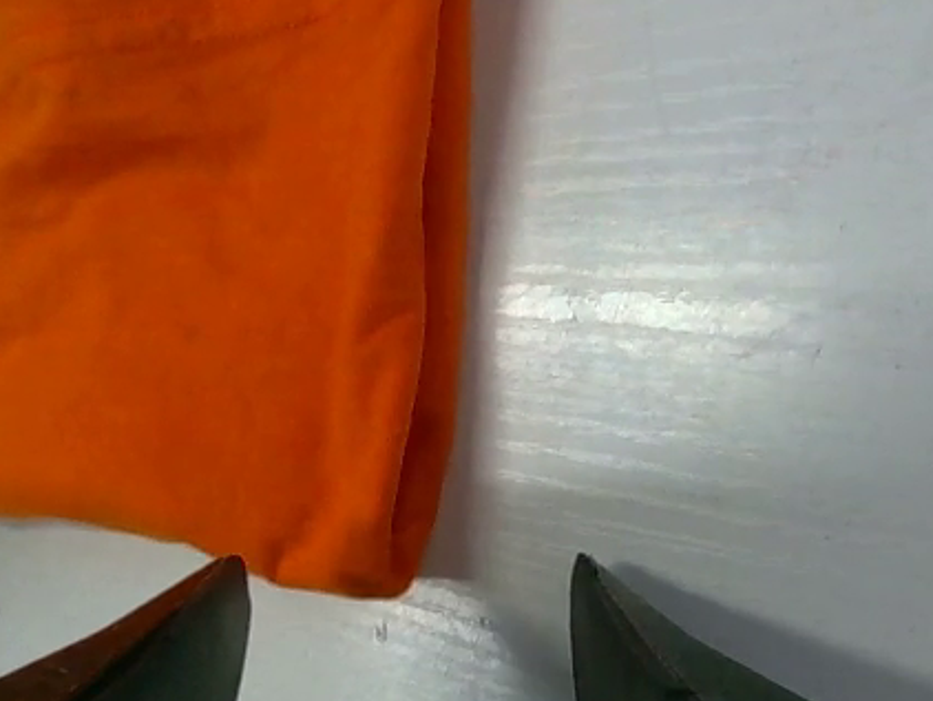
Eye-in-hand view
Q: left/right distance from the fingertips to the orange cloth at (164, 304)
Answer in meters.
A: 0.056 metres to the left
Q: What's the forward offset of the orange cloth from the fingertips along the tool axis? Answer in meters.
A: around 0.072 metres
